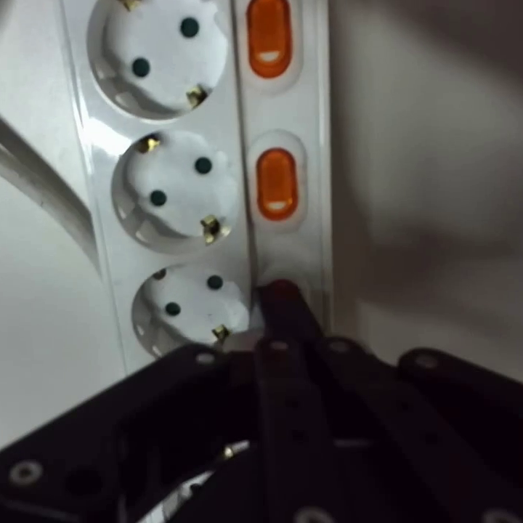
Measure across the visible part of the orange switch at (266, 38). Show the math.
Actual size ≈ 1.2 cm
Opposite edges: (248, 40), (291, 37)
Apparent size = √((291 - 248)² + (40 - 37)²) = 43 px
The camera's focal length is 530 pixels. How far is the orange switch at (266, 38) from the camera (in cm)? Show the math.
Depth = focal length · actual size / apparent size = 530 · 1.2 / 43 = 14.8 cm
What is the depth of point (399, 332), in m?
0.215
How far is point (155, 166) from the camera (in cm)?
16.5
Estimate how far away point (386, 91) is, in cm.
18.1
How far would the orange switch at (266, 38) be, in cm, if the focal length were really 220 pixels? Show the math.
Depth = focal length · actual size / apparent size = 220 · 1.2 / 43 = 6.1 cm
